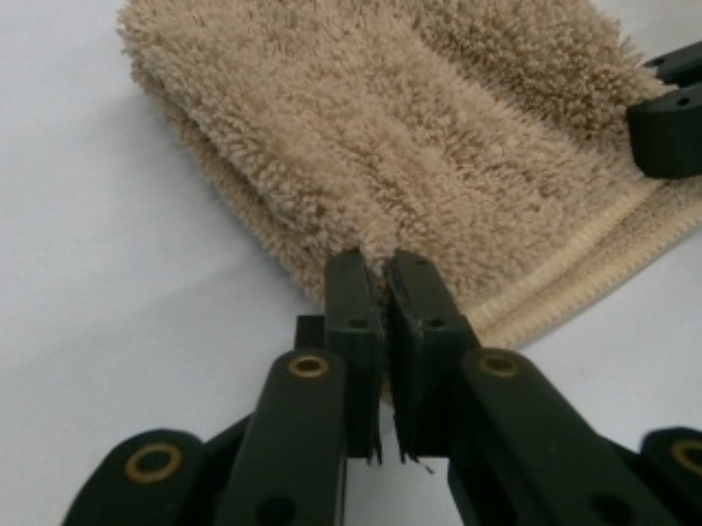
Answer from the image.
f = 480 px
So how far away from us is the point at (608, 487) in this picture? (in centimeters) A rough figure will do.
=> 5
At what distance from the camera does the point at (137, 257) appear? (in centimeters) A rough figure will do.
=> 12
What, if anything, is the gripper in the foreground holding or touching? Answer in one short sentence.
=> It is gripping the edge of a tan towel.
From where this photo was taken, how far away is the point at (108, 202)? (in centimeters) A rough figure will do.
=> 12
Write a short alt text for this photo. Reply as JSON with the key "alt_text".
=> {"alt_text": "Black robot gripper at the edge of a fuzzy tan cloth on a white surface, with part of another black gripper at the right"}
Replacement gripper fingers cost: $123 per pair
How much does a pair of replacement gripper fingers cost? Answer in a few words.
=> $123 per pair
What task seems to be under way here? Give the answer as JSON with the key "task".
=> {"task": "folding or handling a towel"}
What's the distance from my viewpoint to the folded tan towel near (411, 121)? (in centimeters) A rough figure will do.
=> 12
